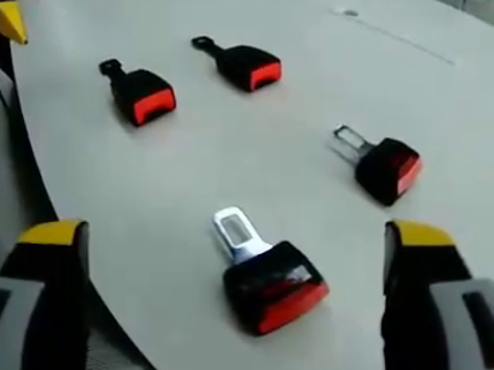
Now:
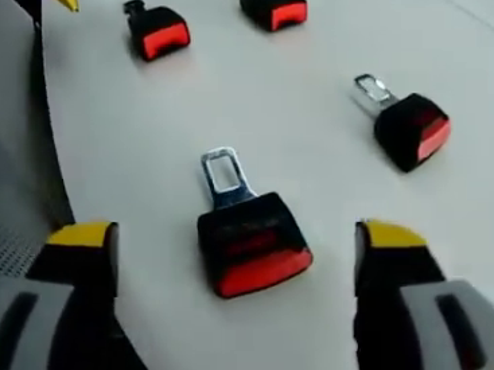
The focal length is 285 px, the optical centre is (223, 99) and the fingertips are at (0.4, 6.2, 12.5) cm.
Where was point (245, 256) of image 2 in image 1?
[274, 297]
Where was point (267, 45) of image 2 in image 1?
[246, 104]
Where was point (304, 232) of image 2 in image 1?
[318, 268]
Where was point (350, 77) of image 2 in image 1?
[329, 130]
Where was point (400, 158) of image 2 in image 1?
[381, 195]
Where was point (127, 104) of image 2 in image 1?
[126, 170]
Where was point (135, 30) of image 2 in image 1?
[119, 94]
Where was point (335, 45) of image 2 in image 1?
[309, 99]
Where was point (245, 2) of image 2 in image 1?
[221, 62]
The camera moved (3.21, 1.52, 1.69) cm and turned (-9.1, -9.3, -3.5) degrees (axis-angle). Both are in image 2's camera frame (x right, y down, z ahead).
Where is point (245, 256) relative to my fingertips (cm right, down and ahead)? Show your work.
Match in image 1: (274, 297)
Lens distortion: too large to triangulate
Depth ≈ 11.4 cm
Right of the camera ≈ 1.0 cm
Down from the camera ≈ 7.0 cm
From the fingertips = (right, down, depth) − fingertips = (1.0, 7.0, 11.4) − (0.4, 6.2, 12.5) = (0.6, 0.8, -1.1) cm
Would the fingertips close on that exact spot? yes
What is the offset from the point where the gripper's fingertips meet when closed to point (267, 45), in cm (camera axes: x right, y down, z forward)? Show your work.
Match in image 1: (246, 104)
Lens distortion: small
Corrected for the turn = (246, 104) rotated by (9.1, 9.3, 3.5) degrees = (295, 61)
Parallax in x = 295 − 267 = 28 px
Pixels from centre = 295 − 223 = 72 px
Depth = (focal length × move right − pixels from centre × move ahead) ÷ parallax = (285 × 3.21 − 72 × 1.69) ÷ 28 = (914.85 − 121.68) ÷ 28 = 793.17 ÷ 28 = 28.3 cm
Right of the camera = (x − centre x) × depth ÷ focal length = (267 − 223) × 28.3 ÷ 285 = 4.4 cm
Down from the camera = (y − centre y) × depth ÷ focal length = (45 − 99) × 28.3 ÷ 285 = -5.4 cm
From the fingertips = (right, down, depth) − fingertips = (4.4, -5.4, 28.3) − (0.4, 6.2, 12.5) = (4.0, -11.6, 15.8) cm
Would the fingertips close on that exact spot? no
